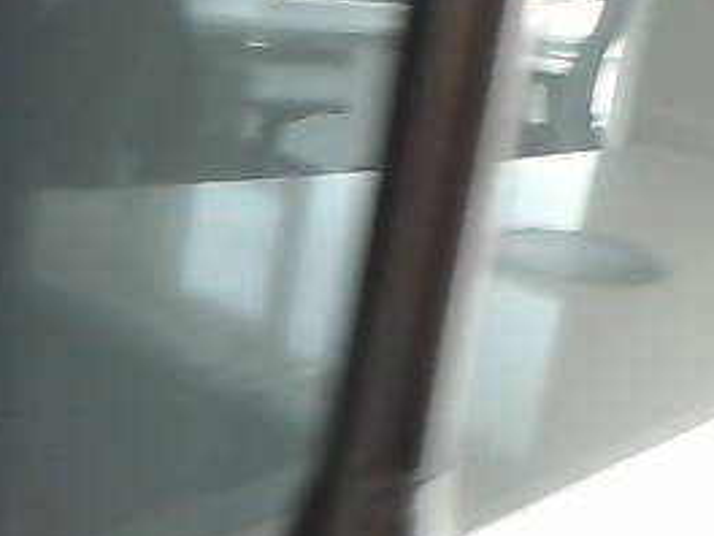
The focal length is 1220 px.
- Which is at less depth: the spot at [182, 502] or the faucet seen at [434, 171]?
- The faucet seen at [434, 171] is nearer.
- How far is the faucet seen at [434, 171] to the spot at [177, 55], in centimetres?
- approx 8.6 centimetres
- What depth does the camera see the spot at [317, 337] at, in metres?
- About 0.331 metres.
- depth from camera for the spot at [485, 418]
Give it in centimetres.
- The camera is 40.7 centimetres from the spot at [485, 418].
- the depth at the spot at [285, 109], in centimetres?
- I'd estimate 29.7 centimetres.
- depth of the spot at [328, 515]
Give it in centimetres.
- Estimated at 22.3 centimetres.
